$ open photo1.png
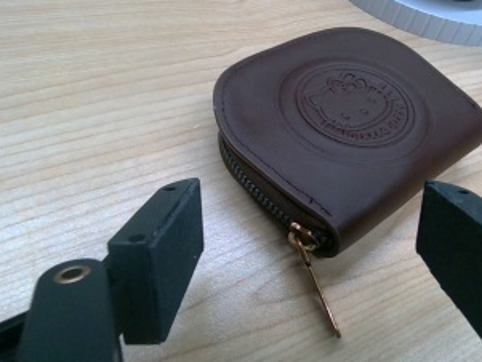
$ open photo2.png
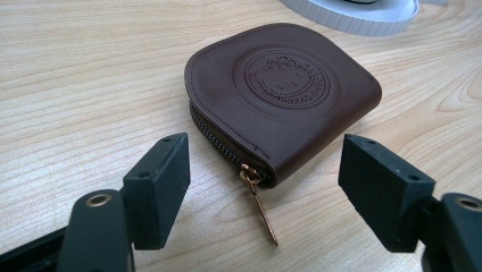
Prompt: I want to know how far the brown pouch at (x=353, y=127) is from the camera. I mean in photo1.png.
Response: 5.1 in.

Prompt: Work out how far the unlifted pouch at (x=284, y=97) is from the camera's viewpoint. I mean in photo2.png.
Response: 5.1 in.

